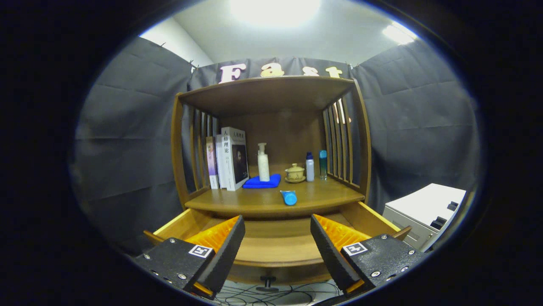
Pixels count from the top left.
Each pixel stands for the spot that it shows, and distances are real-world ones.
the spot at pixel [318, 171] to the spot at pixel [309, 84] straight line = 47 cm.
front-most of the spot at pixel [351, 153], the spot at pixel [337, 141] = The spot at pixel [351, 153].
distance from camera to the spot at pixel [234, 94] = 39 cm.
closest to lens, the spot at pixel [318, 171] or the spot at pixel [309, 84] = The spot at pixel [309, 84].
